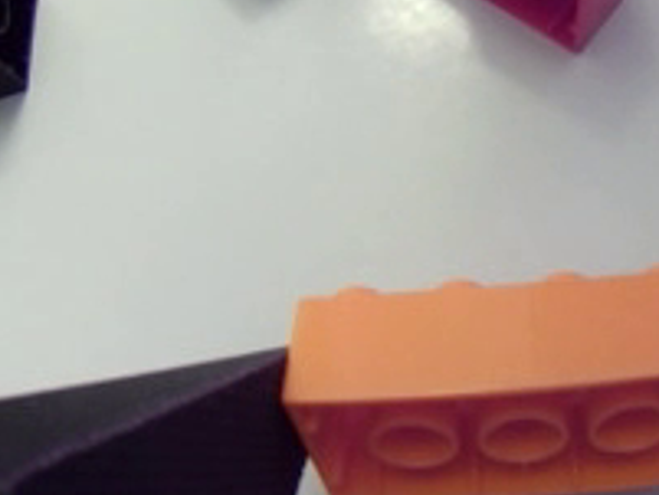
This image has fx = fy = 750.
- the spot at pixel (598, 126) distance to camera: 137 millimetres
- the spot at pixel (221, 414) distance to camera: 91 millimetres
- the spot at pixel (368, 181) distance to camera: 146 millimetres
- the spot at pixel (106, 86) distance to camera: 168 millimetres
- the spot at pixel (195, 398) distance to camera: 85 millimetres
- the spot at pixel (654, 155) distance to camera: 133 millimetres
